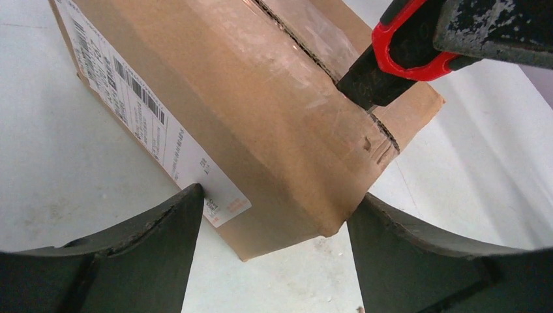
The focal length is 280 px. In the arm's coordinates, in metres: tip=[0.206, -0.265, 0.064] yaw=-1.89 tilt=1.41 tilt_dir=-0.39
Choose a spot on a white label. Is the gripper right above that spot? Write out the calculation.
White label: at (116, 81)
Where the gripper would land: (273, 190)
Error right in the image: about -0.086 m
Error up in the image: about 0.044 m
Image right, in the arm's axes = (cos(yaw), sin(yaw)) = (cos(-1.89), sin(-1.89)) = (-0.314, -0.949)
Image up, in the arm's axes = (-sin(yaw), cos(yaw)) = (0.949, -0.314)
Move = error right * image right + error up * image up = -0.086 * (-0.314, -0.949) + 0.044 * (0.949, -0.314) = (0.069, 0.068) m
Goal = tip + move = (0.206, -0.265) + (0.069, 0.068) = (0.275, -0.197) m
Distance to move = sqrt(0.069^2 + 0.068^2) = 0.097 m
Lined up (within 0.02 m)? 0.097 >= 0.02, so no
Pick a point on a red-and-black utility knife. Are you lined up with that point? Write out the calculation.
Red-and-black utility knife: at (434, 35)
Where the gripper would land: (273, 190)
Error right in the image: about 0.008 m
Error up in the image: about 0.009 m
Image right, in the arm's axes = (cos(yaw), sin(yaw)) = (cos(-1.89), sin(-1.89)) = (-0.314, -0.949)
Image up, in the arm's axes = (-sin(yaw), cos(yaw)) = (0.949, -0.314)
Move = error right * image right + error up * image up = 0.008 * (-0.314, -0.949) + 0.009 * (0.949, -0.314) = (0.006, -0.010) m
Goal = tip + move = (0.206, -0.265) + (0.006, -0.010) = (0.212, -0.275) m
Distance to move = sqrt(0.006^2 + (-0.010)^2) = 0.012 m
Lined up (within 0.02 m)? 0.012 < 0.02, so yes
